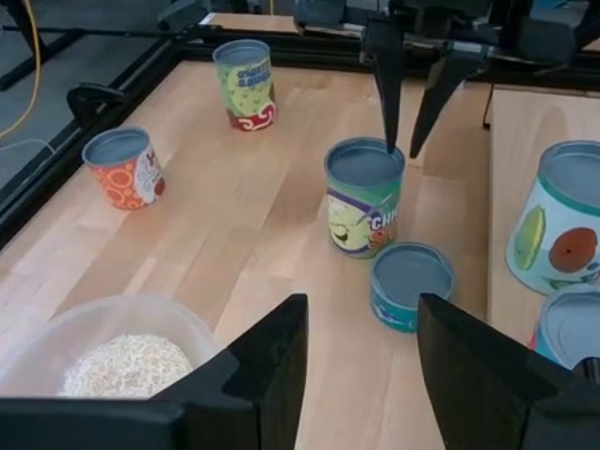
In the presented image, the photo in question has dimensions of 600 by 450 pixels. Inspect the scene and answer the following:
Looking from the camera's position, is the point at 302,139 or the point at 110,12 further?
the point at 110,12

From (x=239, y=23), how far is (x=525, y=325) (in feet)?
2.13

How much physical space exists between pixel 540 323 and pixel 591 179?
0.343 ft

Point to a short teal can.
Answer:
(412, 286)

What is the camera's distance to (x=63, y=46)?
9.088 ft

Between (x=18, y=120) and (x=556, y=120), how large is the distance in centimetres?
246.9

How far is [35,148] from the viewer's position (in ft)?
6.68

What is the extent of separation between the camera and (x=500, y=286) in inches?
11.84

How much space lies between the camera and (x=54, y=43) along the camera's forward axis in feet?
9.11

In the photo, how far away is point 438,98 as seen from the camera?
1.006 feet

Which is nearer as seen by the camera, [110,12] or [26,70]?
[26,70]

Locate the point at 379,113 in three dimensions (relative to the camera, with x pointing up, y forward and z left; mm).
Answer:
(139, 542, -100)

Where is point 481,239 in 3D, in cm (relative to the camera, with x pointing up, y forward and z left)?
(-1.4, 38.8, -16.5)

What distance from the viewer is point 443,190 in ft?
1.43

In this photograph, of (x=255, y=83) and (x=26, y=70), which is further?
(x=26, y=70)

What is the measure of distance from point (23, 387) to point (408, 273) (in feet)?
0.92

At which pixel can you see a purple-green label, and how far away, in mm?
(364,196), 333 mm

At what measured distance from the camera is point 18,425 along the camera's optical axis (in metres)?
0.04

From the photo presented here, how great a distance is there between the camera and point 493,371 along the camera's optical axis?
65 mm
